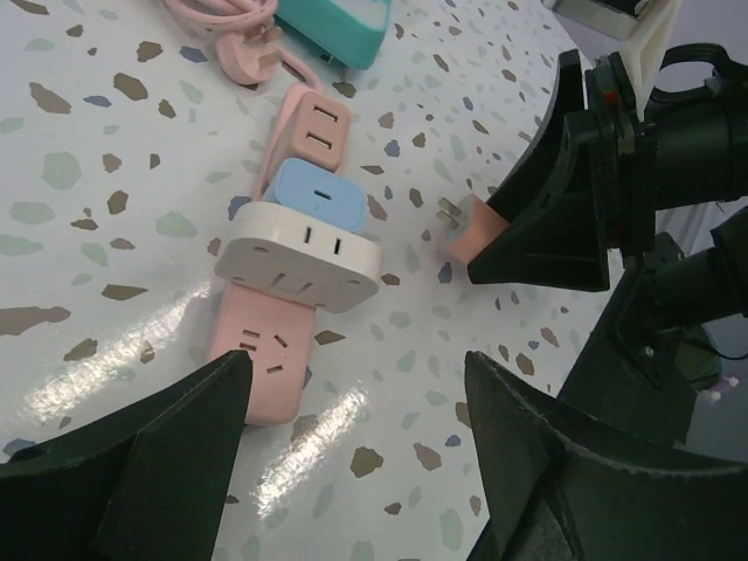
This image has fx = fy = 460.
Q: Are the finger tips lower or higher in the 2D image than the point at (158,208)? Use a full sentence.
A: The finger tips are lower in the 2D image.
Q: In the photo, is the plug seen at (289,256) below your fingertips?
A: No.
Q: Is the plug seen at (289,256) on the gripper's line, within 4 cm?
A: Yes
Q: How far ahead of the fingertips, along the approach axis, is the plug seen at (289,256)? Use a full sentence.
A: The approach-axis offset between the TCP and the plug seen at (289,256) is 4.4 cm.
